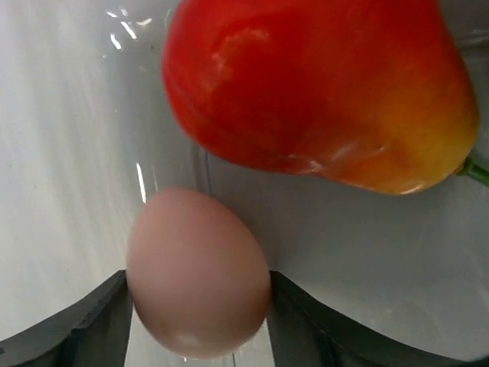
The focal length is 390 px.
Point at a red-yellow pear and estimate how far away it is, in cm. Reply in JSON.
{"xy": [318, 80], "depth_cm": 7.0}
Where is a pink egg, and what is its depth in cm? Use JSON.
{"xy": [199, 272], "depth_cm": 12.3}
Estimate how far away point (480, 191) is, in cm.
11.4
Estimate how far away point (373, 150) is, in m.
0.084
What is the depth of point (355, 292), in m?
0.141
